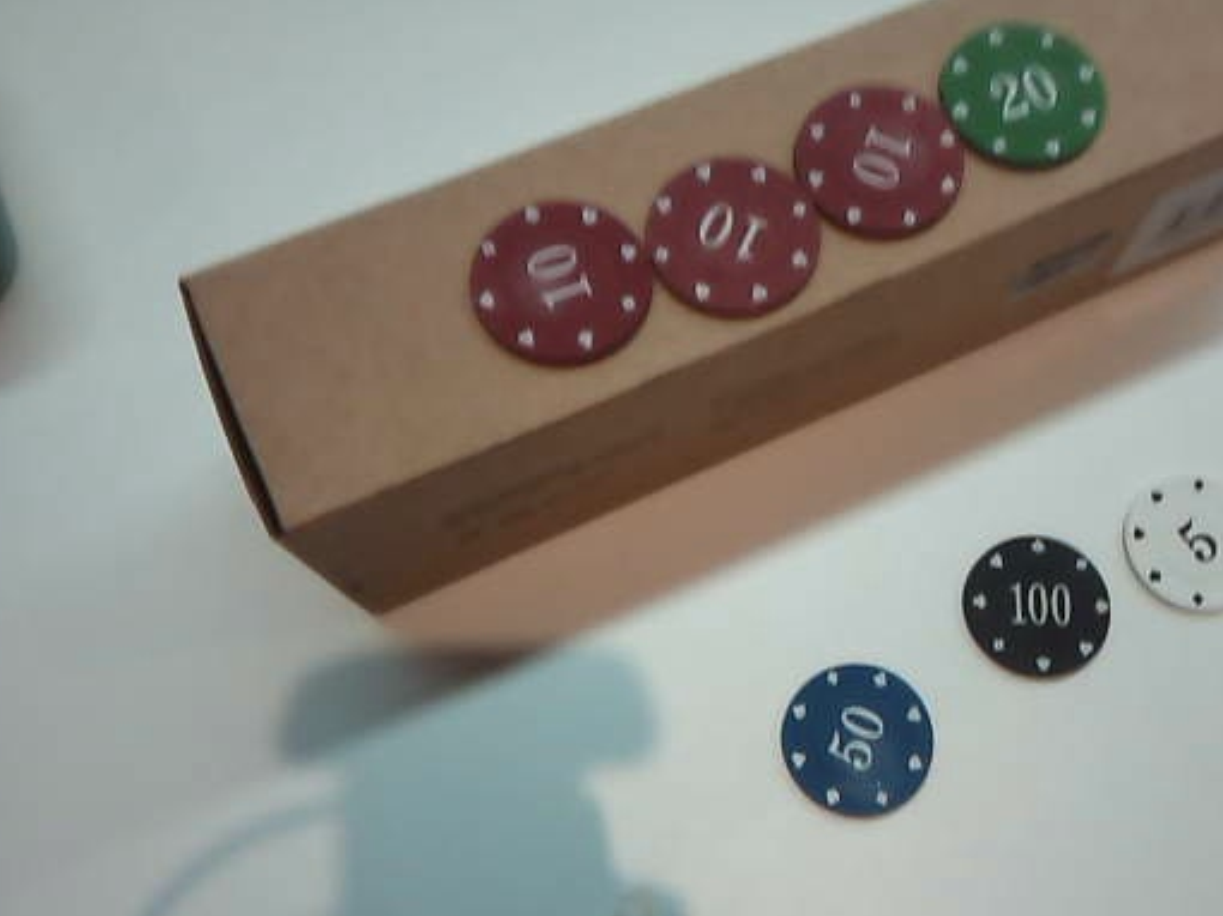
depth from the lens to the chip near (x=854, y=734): Around 27.7cm
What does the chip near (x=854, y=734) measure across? Around 3.9cm
